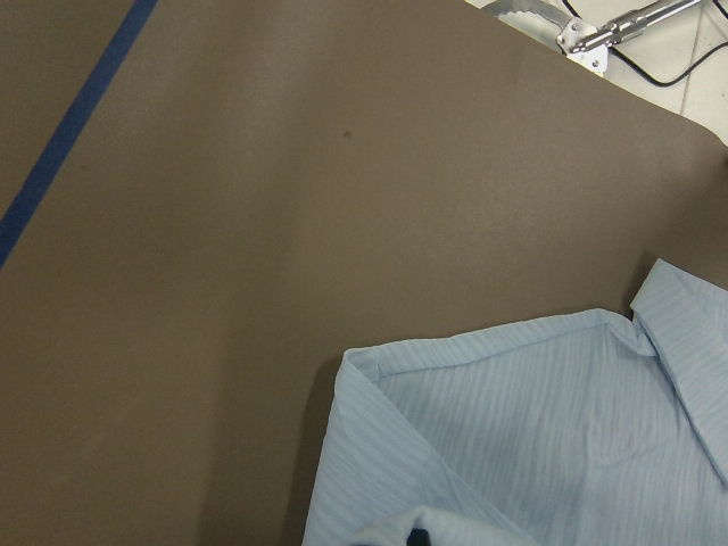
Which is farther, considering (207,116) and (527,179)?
(527,179)

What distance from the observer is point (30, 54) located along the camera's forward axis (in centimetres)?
24.9

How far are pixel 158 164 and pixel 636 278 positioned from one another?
10.88 inches

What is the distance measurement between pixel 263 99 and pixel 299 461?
0.598ft

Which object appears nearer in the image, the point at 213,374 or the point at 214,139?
the point at 213,374

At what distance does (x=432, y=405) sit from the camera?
10.56 inches

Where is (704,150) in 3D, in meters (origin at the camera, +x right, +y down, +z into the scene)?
(0.228, -0.084, 0.353)

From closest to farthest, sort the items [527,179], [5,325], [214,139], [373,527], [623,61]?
1. [373,527]
2. [5,325]
3. [214,139]
4. [527,179]
5. [623,61]

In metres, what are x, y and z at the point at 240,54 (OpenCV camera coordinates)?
(-0.065, -0.117, 0.278)

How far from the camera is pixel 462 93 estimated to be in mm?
310

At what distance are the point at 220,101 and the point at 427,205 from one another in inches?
4.75

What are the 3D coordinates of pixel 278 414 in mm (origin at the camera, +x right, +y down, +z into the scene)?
(-40, 65, 247)

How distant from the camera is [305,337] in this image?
258 mm

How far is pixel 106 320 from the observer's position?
0.774 feet

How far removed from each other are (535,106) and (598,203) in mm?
71

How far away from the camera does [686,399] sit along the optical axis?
0.307 metres

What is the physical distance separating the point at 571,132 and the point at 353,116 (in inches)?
5.48

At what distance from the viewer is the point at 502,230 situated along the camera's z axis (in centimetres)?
30.0

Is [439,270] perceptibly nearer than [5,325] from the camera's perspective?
No

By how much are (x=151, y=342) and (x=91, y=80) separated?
13.1 centimetres

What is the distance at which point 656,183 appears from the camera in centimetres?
33.7

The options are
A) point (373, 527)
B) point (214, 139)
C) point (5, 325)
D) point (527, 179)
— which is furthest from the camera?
point (527, 179)

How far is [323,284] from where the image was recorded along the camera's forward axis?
26.6 cm
